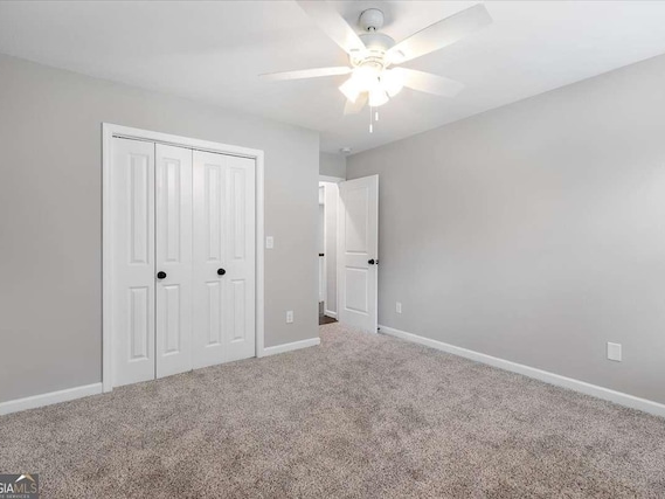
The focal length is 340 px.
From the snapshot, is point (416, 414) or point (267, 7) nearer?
point (267, 7)

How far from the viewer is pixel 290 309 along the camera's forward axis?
366 centimetres

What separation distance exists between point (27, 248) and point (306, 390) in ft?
7.23

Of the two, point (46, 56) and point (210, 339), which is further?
point (210, 339)

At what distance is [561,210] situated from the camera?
272 cm

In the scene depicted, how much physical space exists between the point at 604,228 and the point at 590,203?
0.68 ft

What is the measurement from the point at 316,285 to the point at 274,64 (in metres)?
2.24

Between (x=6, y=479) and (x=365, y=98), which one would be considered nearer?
(x=6, y=479)

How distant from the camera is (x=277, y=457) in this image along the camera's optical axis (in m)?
1.82

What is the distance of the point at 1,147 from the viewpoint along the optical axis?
2.29 metres

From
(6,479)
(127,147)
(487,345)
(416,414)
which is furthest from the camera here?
(487,345)

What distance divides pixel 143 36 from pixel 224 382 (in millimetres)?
2502

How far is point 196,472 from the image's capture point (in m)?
1.71

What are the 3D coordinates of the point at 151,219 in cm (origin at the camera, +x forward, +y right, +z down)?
(286, -150, -25)

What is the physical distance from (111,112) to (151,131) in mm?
285

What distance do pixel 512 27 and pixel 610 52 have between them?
2.65 feet

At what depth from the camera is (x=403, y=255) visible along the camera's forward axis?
4.11 meters

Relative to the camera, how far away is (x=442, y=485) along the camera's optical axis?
1.60 meters

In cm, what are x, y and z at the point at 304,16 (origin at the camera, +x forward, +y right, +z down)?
(189, -15, -128)

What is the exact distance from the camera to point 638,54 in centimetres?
222

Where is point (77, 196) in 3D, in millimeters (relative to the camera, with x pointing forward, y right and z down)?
(2538, -1865, -385)

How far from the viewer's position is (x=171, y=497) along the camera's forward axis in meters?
1.55

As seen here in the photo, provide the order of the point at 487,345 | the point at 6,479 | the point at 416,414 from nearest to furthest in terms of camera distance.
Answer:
the point at 6,479 → the point at 416,414 → the point at 487,345
